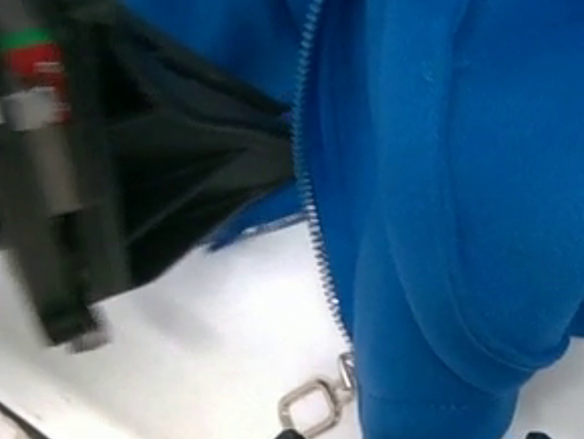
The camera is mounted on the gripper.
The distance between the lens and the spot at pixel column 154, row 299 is 30 cm.
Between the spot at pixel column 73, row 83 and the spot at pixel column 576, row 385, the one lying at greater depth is the spot at pixel column 576, row 385.
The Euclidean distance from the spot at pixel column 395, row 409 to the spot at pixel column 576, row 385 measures 6 cm.
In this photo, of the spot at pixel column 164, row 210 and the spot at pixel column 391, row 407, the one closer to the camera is the spot at pixel column 391, row 407.
